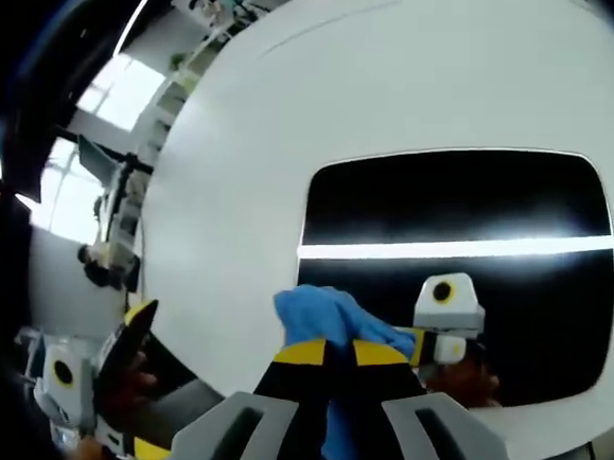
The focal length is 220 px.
camera range to the blue cleaning cloth located at (321, 318) ... 112 millimetres.
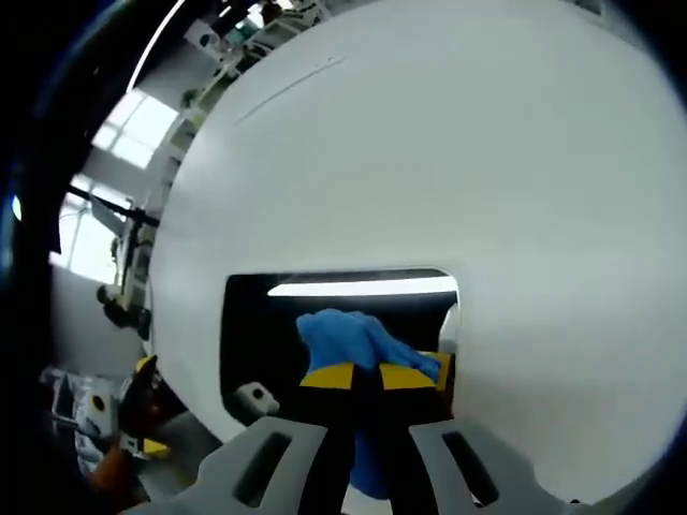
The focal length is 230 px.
camera range to the blue cloth located at (348, 335) ... 114 millimetres.
